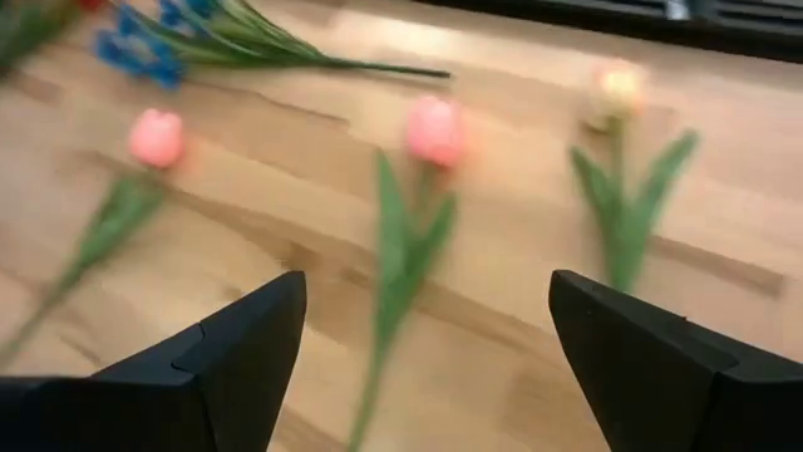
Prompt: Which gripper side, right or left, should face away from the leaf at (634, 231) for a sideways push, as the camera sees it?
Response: left

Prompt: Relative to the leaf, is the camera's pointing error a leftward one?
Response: yes

